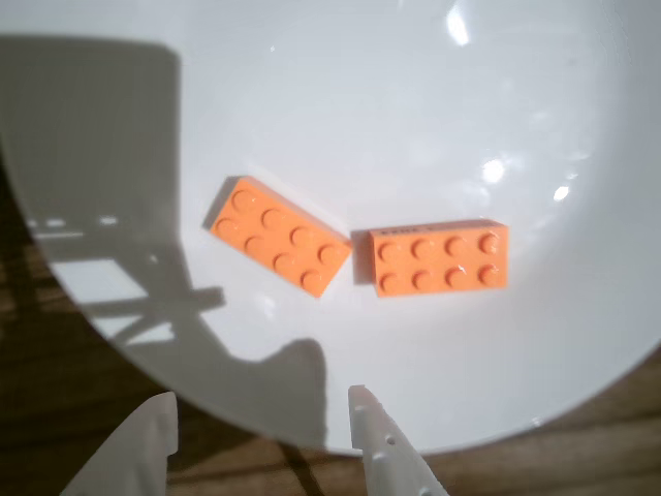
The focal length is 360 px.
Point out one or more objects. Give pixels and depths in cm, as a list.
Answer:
- white plate (485, 93): 10.7 cm

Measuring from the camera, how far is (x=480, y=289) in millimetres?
112

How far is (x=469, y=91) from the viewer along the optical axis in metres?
0.108

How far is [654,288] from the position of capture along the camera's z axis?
0.098 meters

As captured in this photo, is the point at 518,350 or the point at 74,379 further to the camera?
the point at 74,379

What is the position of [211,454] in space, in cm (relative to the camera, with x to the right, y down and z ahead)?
(-3.4, 6.9, 13.5)

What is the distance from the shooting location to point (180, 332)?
0.340 ft

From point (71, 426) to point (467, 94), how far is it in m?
0.174

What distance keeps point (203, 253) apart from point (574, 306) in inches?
4.33

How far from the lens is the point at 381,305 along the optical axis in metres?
0.114

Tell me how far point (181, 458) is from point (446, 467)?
0.100 metres

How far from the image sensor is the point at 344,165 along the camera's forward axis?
11.3 cm

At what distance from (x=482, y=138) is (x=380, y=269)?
0.051 metres

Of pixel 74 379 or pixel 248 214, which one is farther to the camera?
pixel 74 379

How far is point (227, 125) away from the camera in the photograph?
0.111 metres

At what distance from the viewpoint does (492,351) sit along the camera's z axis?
107mm

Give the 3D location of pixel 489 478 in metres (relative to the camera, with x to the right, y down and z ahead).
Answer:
(0.070, 0.078, 0.135)
